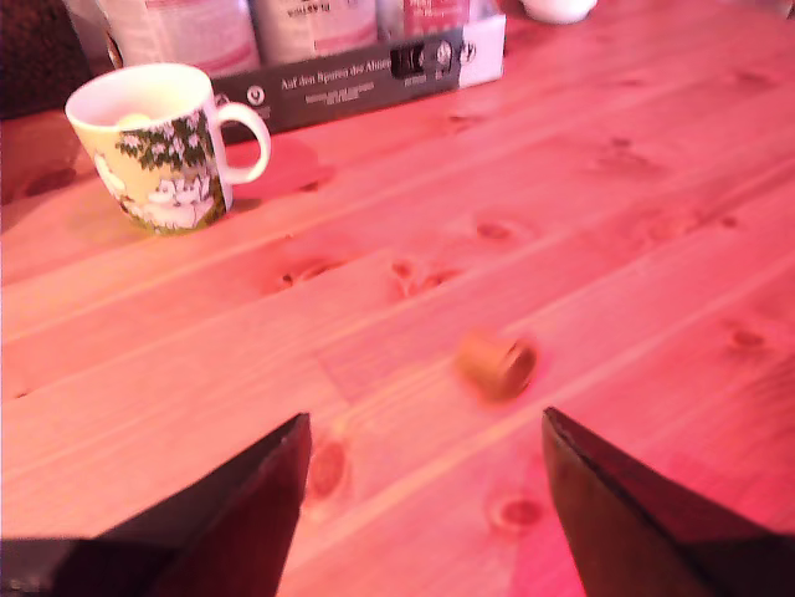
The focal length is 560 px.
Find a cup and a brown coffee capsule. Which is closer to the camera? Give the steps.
Cup: pixel (155, 147), depth ≈ 31.6 cm
Brown coffee capsule: pixel (497, 363), depth ≈ 28.4 cm
Compare the depths: 28.4 < 31.6
Answer: brown coffee capsule
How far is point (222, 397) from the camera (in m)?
0.275
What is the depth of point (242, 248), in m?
0.354
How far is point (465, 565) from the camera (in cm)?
21.7
